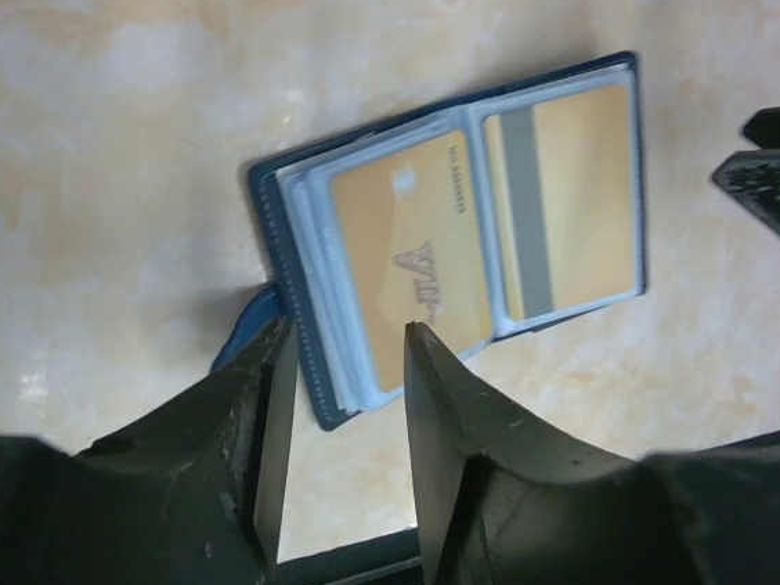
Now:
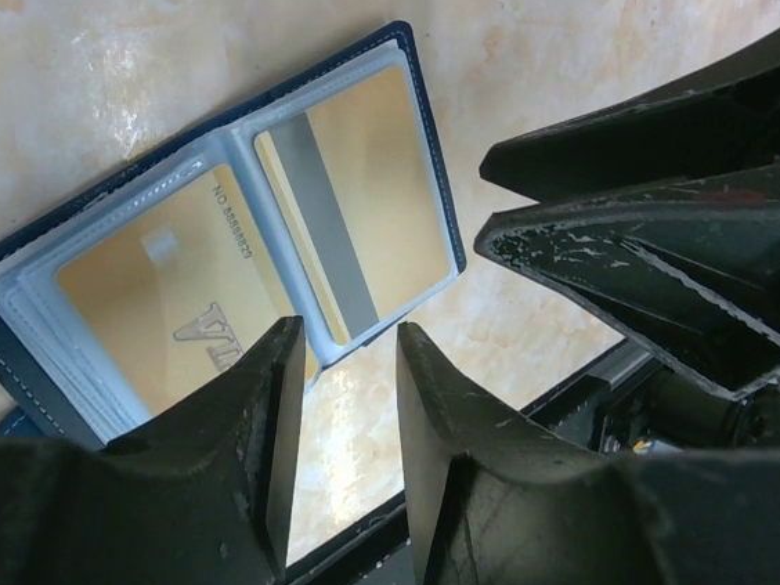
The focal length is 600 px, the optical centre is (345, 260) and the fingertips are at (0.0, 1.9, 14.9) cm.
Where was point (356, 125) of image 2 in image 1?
[574, 127]
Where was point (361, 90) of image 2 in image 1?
[586, 99]
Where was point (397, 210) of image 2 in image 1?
[594, 217]
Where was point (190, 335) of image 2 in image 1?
[405, 263]
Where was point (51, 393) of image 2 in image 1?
[299, 278]
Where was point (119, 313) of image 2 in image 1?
[363, 227]
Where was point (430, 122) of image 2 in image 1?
[640, 143]
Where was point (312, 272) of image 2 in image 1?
[506, 245]
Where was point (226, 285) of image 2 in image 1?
[440, 230]
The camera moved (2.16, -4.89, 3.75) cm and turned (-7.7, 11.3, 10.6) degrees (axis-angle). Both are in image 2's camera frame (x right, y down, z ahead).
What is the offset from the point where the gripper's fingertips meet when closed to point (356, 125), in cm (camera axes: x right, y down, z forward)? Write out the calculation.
In image 1: (574, 127)
Lens distortion: small
Corrected for the turn = (574, 127) rotated by (7.7, -11.3, -10.6) degrees = (419, 19)
Parallax in y = 19 − 125 = -106 px
Pixels from centre = 19 − 260 = -241 px
Depth = (focal length × move down − pixels from centre × move ahead) ÷ parallax = (600 × (-4.89) − (-241) × 3.75) ÷ (-106) = (-2934 − (-903.75)) ÷ (-106) = -2030.25 ÷ (-106) = 19.2 cm
Right of the camera = (x − centre x) × depth ÷ focal length = (356 − 345) × 19.2 ÷ 600 = 0.4 cm
Down from the camera = (y − centre y) × depth ÷ focal length = (125 − 260) × 19.2 ÷ 600 = -4.3 cm
From the fingertips = (right, down, depth) − fingertips = (0.4, -4.3, 19.2) − (0.0, 1.9, 14.9) = (0.4, -6.2, 4.3) cm
Would closing now pinch that exact spot? no
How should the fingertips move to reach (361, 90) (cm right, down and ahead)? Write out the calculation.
In image 1: (586, 99)
Lens distortion: small
Corrected for the turn = (586, 99) rotated by (7.7, -11.3, -10.6) degrees = (426, -11)
Parallax in y = -11 − 90 = -101 px
Pixels from centre = -11 − 260 = -271 px
Depth = (focal length × move down − pixels from centre × move ahead) ÷ parallax = (600 × (-4.89) − (-271) × 3.75) ÷ (-101) = (-2934 − (-1016.25)) ÷ (-101) = -1917.75 ÷ (-101) = 19.0 cm
Right of the camera = (x − centre x) × depth ÷ focal length = (361 − 345) × 19.0 ÷ 600 = 0.5 cm
Down from the camera = (y − centre y) × depth ÷ focal length = (90 − 260) × 19.0 ÷ 600 = -5.4 cm
From the fingertips = (right, down, depth) − fingertips = (0.5, -5.4, 19.0) − (0.0, 1.9, 14.9) = (0.5, -7.3, 4.1) cm
Would closing now pinch that exact spot? no
